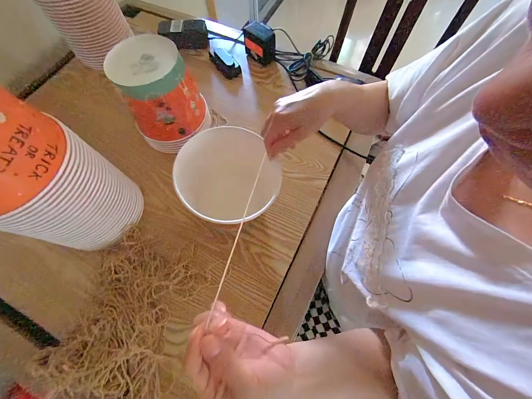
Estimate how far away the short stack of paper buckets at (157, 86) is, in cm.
47.3
